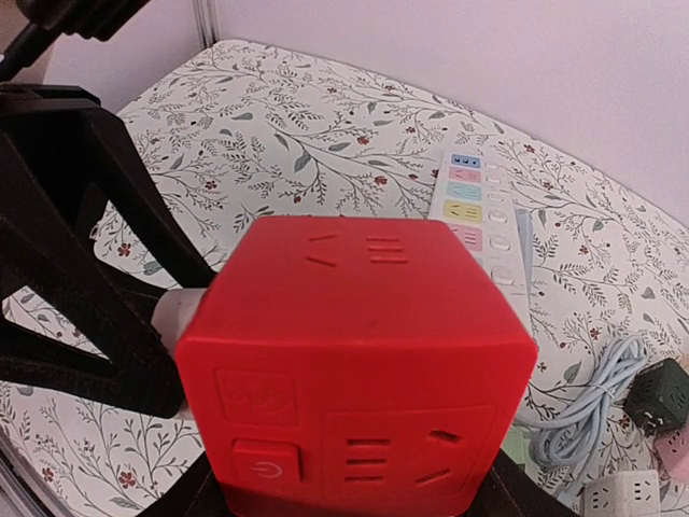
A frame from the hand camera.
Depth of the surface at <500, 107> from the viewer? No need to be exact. 0.51 m
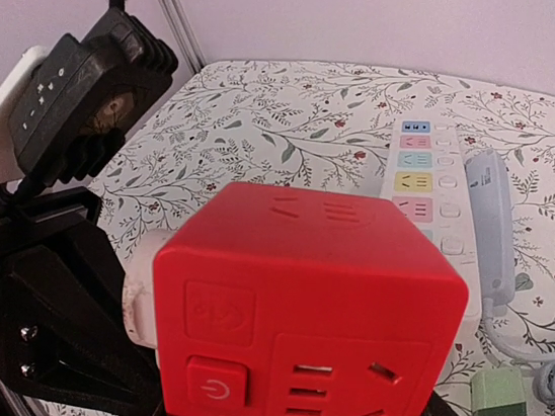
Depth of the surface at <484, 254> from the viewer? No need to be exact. 0.27 m
